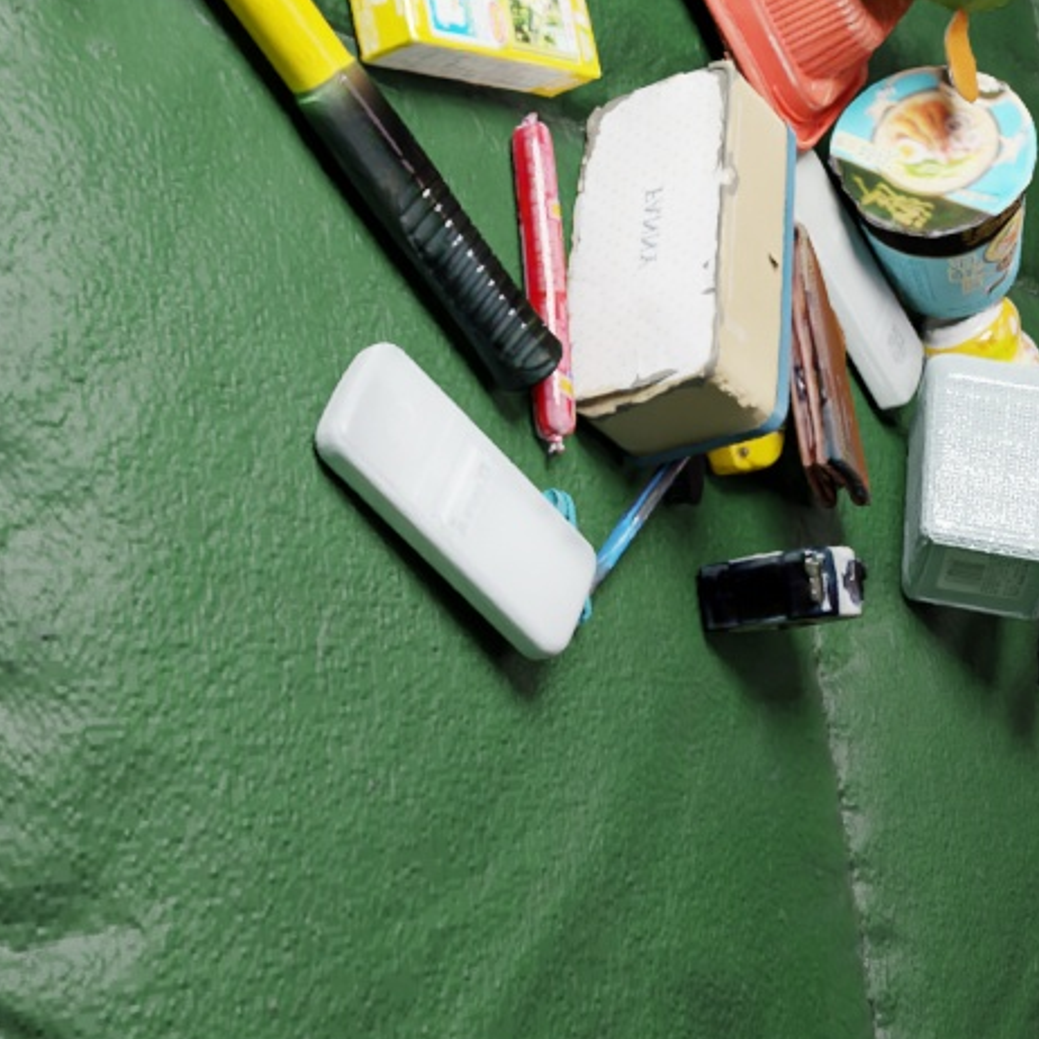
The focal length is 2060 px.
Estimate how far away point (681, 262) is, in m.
0.88
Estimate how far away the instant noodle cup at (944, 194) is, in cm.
115.0
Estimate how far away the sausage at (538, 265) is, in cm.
88.2
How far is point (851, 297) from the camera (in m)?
1.12
